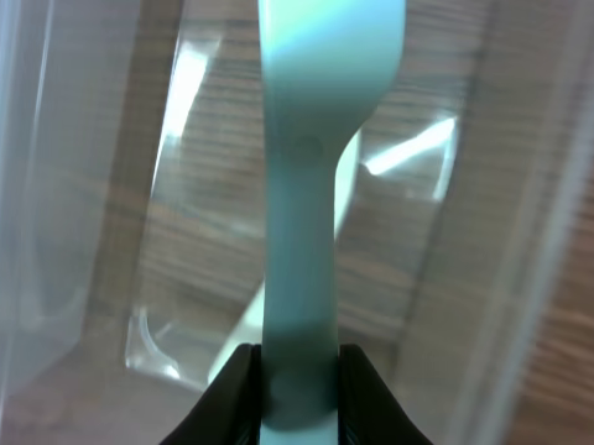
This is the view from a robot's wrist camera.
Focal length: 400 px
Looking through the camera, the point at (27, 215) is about 10 inches away.
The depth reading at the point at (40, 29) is 9 inches.
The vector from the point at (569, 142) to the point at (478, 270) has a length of 3 inches.
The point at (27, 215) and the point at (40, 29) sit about 4 inches from each other.
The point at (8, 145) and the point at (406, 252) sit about 10 inches from each other.
